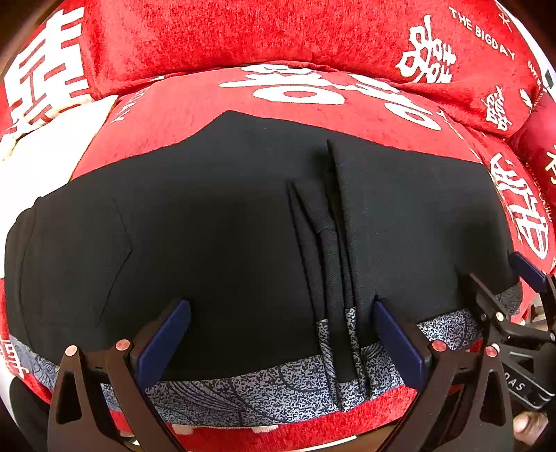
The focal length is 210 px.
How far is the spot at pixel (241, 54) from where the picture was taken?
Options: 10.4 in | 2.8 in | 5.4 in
10.4 in
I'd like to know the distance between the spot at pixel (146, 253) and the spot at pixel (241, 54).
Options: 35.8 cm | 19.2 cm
35.8 cm
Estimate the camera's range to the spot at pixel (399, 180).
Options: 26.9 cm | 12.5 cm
12.5 cm
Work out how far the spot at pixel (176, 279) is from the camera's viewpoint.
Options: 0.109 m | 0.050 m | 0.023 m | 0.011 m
0.109 m
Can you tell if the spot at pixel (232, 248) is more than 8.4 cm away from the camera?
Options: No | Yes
Yes
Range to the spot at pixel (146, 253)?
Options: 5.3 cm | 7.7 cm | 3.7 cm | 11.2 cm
11.2 cm
